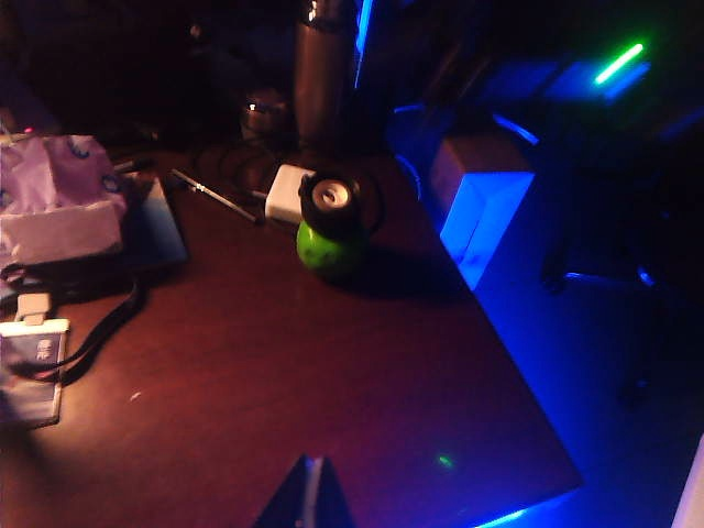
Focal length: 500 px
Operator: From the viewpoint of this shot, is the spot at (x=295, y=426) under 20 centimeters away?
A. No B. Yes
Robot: A.
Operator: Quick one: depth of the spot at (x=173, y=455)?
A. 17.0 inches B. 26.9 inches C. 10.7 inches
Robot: A.
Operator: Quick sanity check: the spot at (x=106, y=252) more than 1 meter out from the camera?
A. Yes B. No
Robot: B.
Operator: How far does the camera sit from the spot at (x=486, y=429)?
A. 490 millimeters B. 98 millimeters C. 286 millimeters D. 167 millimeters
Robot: A.
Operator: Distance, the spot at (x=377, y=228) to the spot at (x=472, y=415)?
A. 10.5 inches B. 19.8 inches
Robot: A.
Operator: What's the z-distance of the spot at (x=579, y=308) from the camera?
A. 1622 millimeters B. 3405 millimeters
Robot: A.
